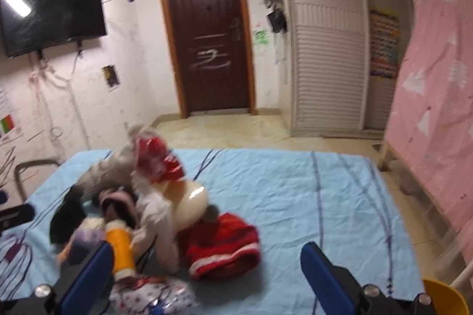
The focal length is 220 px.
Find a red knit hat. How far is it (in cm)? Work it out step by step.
Pixel: (222, 248)
Endpoints: (186, 260), (258, 234)
Apparent size = √((258 - 186)² + (260 - 234)²) = 77 px
Actual size ≈ 6.6 cm
Depth = focal length · actual size / apparent size = 220 · 6.6 / 77 = 18.9 cm
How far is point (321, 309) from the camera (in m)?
0.141
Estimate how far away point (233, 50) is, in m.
2.090
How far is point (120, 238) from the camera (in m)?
0.180
